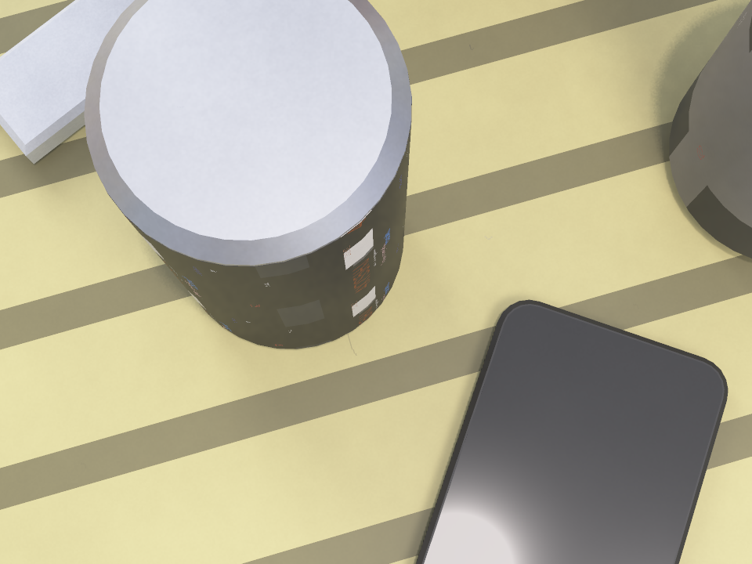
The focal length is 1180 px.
**Question:** Estimate the distance from the camera to the can located at (259, 156).
**Answer:** 9.1 inches

**Question:** How far away from the viewer does point (204, 284) sit?
**Answer:** 10.3 inches

**Question:** For the log: distance between the can located at (259, 156) and point (635, 365)?
**Answer:** 6.0 inches

**Question:** how far away is point (556, 337) from the camera in this shot
**Answer:** 13.3 inches

**Question:** Along the viewing direction, how far away is point (433, 258)?
**Answer:** 13.9 inches

**Question:** Roughly how far is point (77, 109) from point (433, 258) in the actual scene?
**Answer:** 4.5 inches

**Question:** Which of point (180, 121) and point (635, 365) is at the greater distance from the camera?
**Answer:** point (635, 365)

**Question:** How far is point (399, 36) from me, looking through this camera?
**Answer:** 14.4 inches

